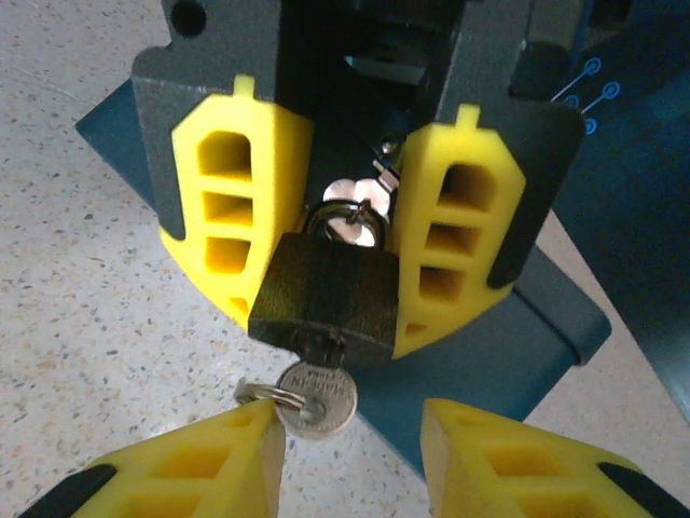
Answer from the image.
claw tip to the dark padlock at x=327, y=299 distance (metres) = 0.03
